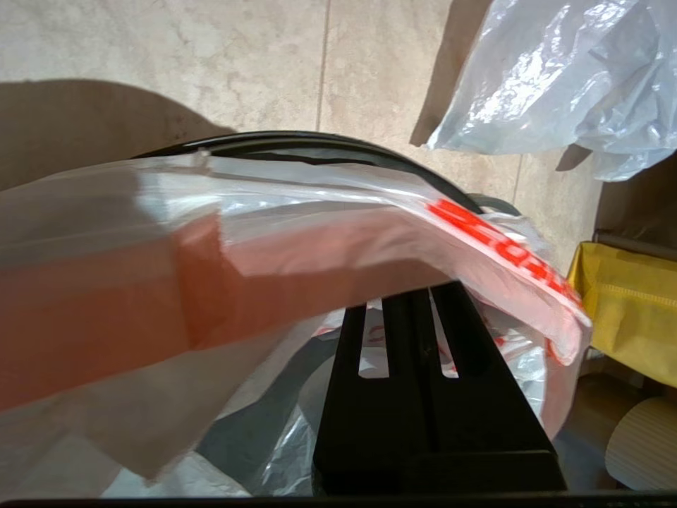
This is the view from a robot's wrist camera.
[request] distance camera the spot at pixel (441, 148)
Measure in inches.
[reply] In this image, the depth of the spot at pixel (441, 148) is roughly 20.1 in.
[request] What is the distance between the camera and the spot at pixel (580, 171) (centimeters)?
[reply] Relative to the camera, the spot at pixel (580, 171) sits at a depth of 65.7 cm.
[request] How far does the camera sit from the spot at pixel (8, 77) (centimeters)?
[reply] Relative to the camera, the spot at pixel (8, 77) sits at a depth of 30.4 cm.
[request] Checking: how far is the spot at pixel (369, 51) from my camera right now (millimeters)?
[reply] In this image, the depth of the spot at pixel (369, 51) is roughly 434 mm.
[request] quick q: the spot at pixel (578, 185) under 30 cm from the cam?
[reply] no
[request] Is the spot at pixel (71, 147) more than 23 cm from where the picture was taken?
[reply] yes
